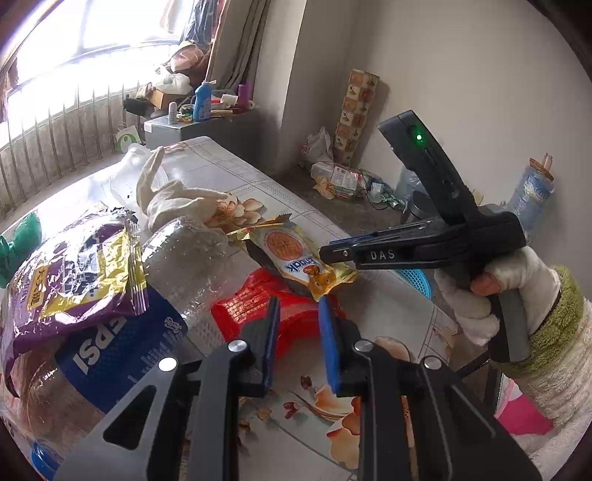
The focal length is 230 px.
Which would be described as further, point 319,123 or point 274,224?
point 319,123

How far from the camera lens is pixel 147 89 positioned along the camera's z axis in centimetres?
103.0

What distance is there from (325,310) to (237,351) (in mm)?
45

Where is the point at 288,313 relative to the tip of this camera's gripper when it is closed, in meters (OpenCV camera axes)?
(-0.005, 0.011, 0.026)

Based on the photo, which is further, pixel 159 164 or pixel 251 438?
pixel 159 164

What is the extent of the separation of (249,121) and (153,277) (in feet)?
4.096

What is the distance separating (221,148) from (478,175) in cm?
161.6

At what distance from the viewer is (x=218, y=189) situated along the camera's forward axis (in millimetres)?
304

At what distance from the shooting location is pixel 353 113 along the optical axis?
1.269 m

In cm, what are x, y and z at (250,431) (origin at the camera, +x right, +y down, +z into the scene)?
(-3.0, 11.9, 11.1)

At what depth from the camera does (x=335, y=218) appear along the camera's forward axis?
1.154 meters

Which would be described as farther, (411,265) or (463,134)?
(463,134)

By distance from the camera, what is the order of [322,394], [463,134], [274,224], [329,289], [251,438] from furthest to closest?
[463,134]
[274,224]
[329,289]
[322,394]
[251,438]

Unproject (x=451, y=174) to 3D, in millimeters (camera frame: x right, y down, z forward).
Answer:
(92, -44, 106)

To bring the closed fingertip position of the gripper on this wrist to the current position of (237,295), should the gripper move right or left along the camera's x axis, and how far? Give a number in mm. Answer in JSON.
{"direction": "left", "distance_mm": 44}

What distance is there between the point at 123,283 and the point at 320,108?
1.647 meters

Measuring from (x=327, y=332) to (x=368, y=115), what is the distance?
5.718 ft

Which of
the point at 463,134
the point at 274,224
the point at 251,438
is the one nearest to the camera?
the point at 251,438

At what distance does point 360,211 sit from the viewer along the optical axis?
1256mm

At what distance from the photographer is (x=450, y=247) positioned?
0.354 ft

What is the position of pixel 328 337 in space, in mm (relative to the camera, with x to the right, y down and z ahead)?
(13, 35, 87)

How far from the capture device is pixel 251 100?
1.105 meters

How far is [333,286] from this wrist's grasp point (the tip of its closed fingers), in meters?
0.066

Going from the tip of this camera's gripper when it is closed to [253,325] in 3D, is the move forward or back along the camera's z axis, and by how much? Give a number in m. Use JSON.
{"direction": "back", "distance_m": 0.038}

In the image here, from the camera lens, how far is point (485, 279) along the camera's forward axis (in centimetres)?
10.5

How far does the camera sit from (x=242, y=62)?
103.5 cm

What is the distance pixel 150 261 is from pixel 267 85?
1.412 metres
